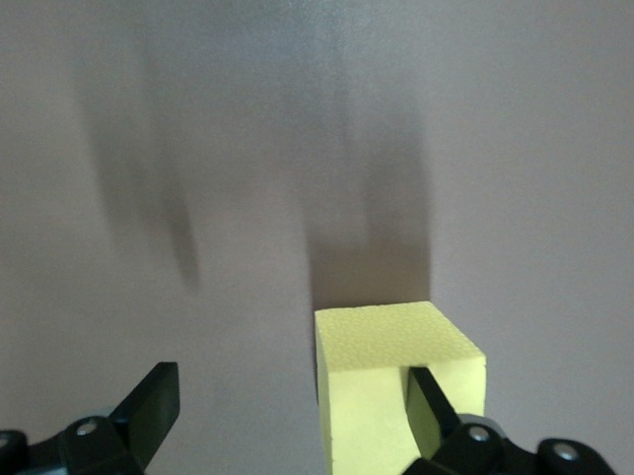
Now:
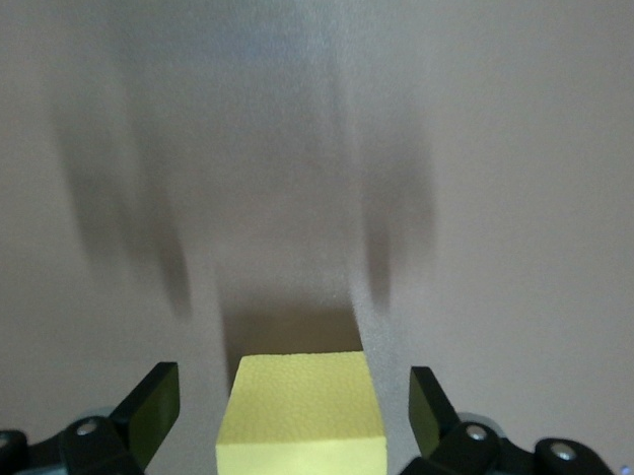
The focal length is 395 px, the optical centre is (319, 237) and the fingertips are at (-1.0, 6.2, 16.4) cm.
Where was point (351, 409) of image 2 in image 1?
[441, 340]
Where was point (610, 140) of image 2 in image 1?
out of view
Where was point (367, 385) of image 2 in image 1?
[447, 323]
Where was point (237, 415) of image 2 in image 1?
[337, 351]
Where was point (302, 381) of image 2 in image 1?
[383, 324]
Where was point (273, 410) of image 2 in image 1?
[369, 345]
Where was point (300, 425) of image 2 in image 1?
[401, 355]
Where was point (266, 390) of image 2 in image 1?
[353, 332]
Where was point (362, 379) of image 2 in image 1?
[440, 319]
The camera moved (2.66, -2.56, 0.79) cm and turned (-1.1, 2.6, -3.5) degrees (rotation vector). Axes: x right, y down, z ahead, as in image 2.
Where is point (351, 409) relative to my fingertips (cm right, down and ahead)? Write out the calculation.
Same point in image 1: (441, 340)
Lens distortion: small
Without the rotation = (441, 340) rotated by (1.1, -2.6, 3.5) degrees = (415, 337)
Disparity in y = 337 - 409 = -72 px
Pixels from centre = 337 - 237 = 100 px
Depth = (focal length · move down - pixels from centre · move ahead) / disparity = (395 · (-2.56) - 100 · 0.79) / (-72) = (-1011.2 - 79) / (-72) = -1090.2 / (-72) = 15.1 cm
Right of the camera = (x - centre x) · depth / focal length = (351 - 319) · 15.1 / 395 = 1.2 cm
Down from the camera = (y - centre y) · depth / focal length = (409 - 237) · 15.1 / 395 = 6.6 cm
From the fingertips = (right, down, depth) - fingertips = (1.2, 6.6, 15.1) - (-1.0, 6.2, 16.4) = (2.2, 0.4, -1.3) cm
Between the fingers? maybe
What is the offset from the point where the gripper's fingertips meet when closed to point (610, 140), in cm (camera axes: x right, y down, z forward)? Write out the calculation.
Same point in image 1: out of view, so can't triangulate
Estimated depth ≈ 17.3 cm
Right of the camera ≈ 12.9 cm
Down from the camera ≈ -4.3 cm
From the fingertips = (right, down, depth) - fingertips = (12.9, -4.3, 17.3) - (-1.0, 6.2, 16.4) = (13.9, -10.5, 0.9) cm
Between the fingers? no
